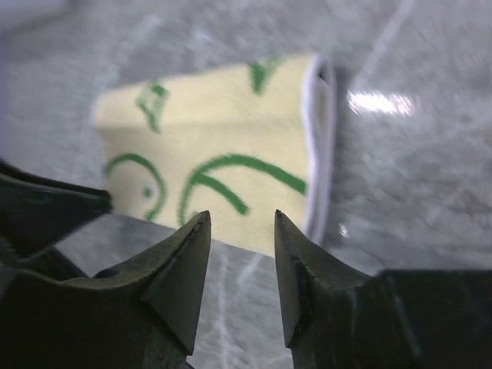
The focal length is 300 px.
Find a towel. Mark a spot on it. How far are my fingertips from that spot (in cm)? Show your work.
Where the fingertips would meet: at (241, 220), depth ≈ 14.9 cm
Towel: at (233, 141), depth ≈ 21.4 cm
Forward = object depth - fingertip depth = 21.4 - 14.9 = 6.5 cm
Right of the fingertips ≈ -0.8 cm
Down from the fingertips ≈ -4.8 cm
Total distance = sqrt(forward^2 + right^2 + down^2) = sqrt(6.5^2 + (-0.8)^2 + (-4.8)^2) = 8.1 cm
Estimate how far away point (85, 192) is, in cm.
28.0
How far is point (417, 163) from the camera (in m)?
0.156
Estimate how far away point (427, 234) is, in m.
0.155
